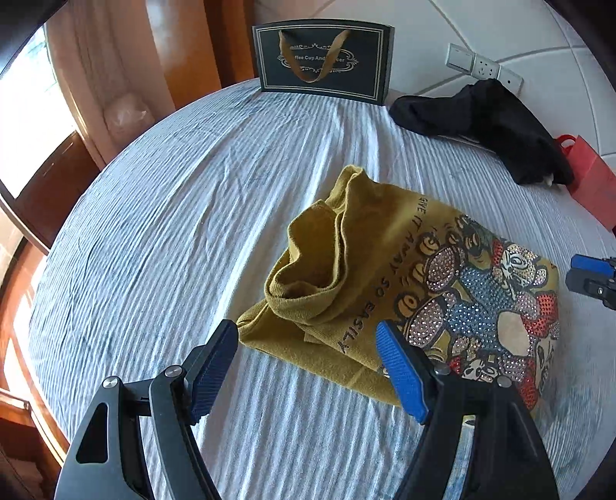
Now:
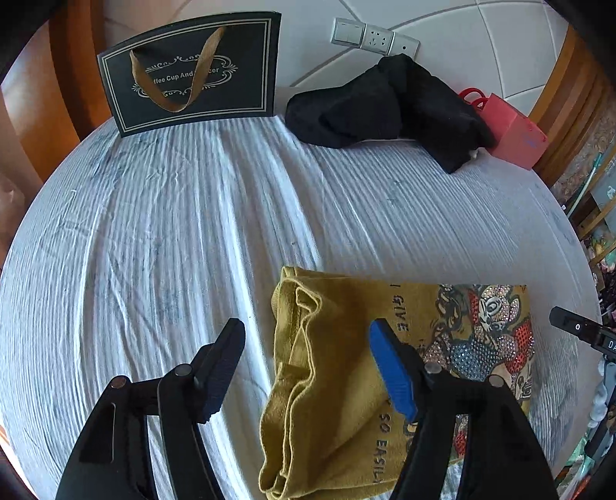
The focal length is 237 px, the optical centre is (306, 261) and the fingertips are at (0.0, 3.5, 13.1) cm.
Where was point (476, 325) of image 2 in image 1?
[496, 267]
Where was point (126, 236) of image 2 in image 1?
[248, 140]
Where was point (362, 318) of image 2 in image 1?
[389, 203]
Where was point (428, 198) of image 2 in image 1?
[488, 187]
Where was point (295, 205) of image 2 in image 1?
[374, 154]
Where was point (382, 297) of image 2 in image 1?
[410, 196]
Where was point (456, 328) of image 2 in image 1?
[473, 254]
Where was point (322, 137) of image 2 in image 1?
[409, 122]
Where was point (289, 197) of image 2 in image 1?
[372, 149]
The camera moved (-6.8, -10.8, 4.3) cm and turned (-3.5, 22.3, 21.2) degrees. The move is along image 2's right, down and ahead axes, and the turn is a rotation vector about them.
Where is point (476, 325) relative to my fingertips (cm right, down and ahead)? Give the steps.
Match in image 1: (496, 267)
Lens distortion: too large to triangulate
Estimated depth ≈ 16.2 cm
Right of the camera ≈ 14.9 cm
Down from the camera ≈ 5.6 cm
Offset = (right, down, depth) - fingertips = (14.9, 5.6, 16.2) - (0.0, 3.5, 13.1) = (14.9, 2.1, 3.1) cm
Is that point where the fingertips would close? no
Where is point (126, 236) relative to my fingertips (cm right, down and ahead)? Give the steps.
Match in image 1: (248, 140)
Lens distortion: too large to triangulate
Estimated depth ≈ 19.6 cm
Right of the camera ≈ -19.0 cm
Down from the camera ≈ -2.7 cm
Offset = (right, down, depth) - fingertips = (-19.0, -2.7, 19.6) - (0.0, 3.5, 13.1) = (-19.0, -6.2, 6.5) cm
Is that point where the fingertips would close? no
